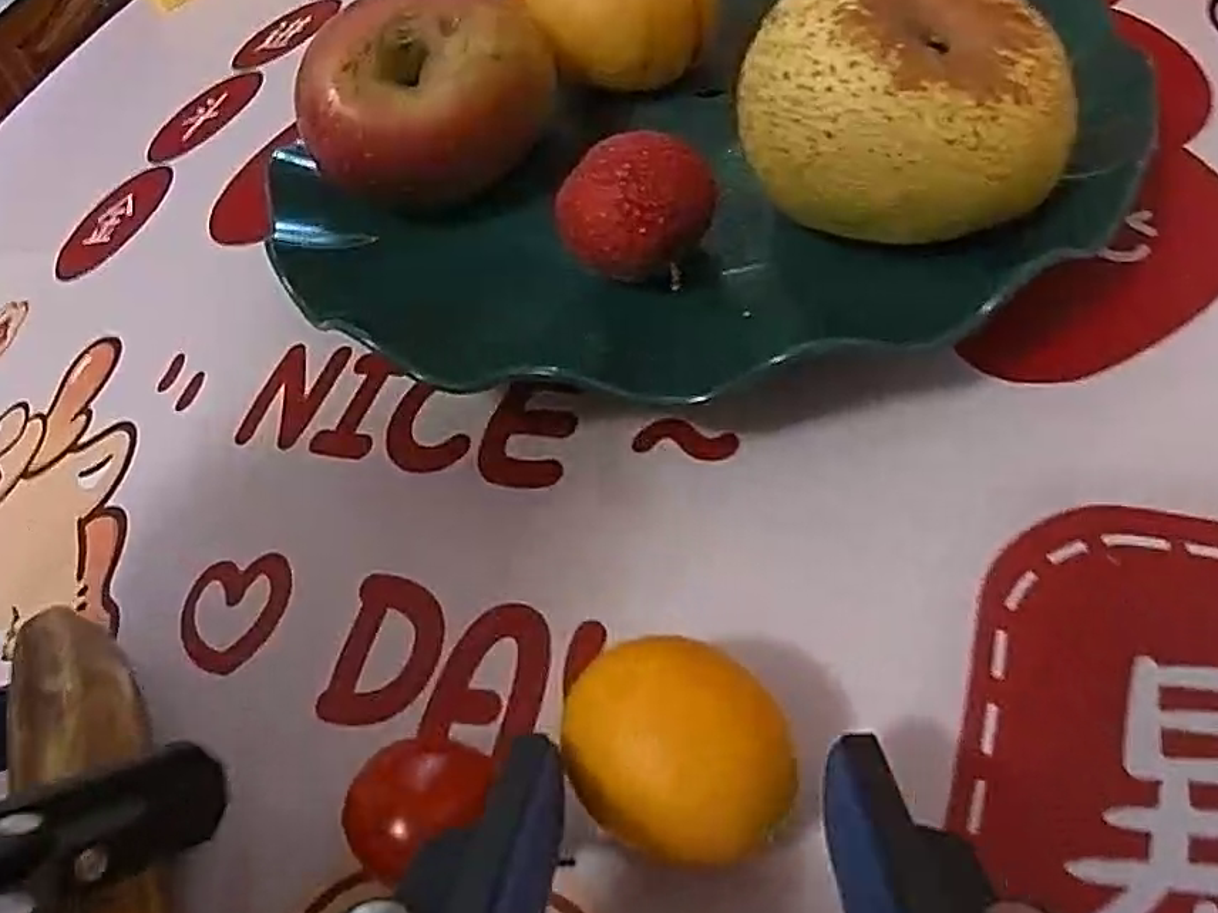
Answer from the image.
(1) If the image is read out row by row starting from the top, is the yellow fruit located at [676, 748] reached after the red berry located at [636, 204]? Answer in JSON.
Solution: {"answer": "yes"}
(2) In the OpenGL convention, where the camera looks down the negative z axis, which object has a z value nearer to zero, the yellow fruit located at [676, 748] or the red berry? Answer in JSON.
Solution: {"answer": "the yellow fruit"}
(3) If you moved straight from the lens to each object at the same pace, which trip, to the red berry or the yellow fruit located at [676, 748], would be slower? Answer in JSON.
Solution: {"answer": "the red berry"}
